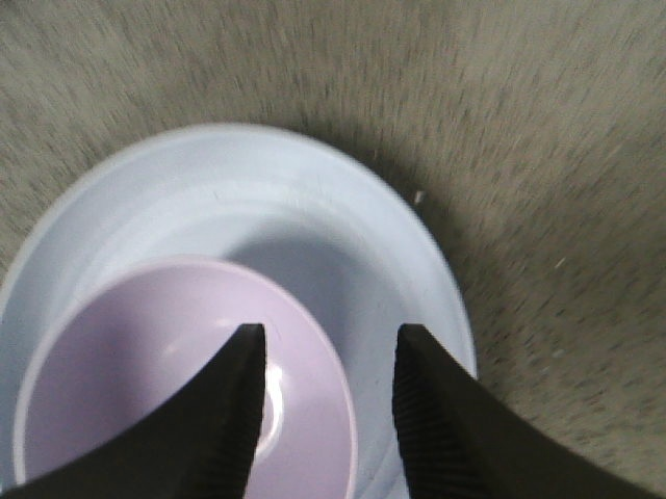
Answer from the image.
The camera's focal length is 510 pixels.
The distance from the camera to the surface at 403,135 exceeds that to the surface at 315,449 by 0.041m.
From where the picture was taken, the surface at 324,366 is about 0.212m away.
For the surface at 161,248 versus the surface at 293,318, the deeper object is the surface at 161,248.
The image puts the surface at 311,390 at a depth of 0.231m.
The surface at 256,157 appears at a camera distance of 0.245m.
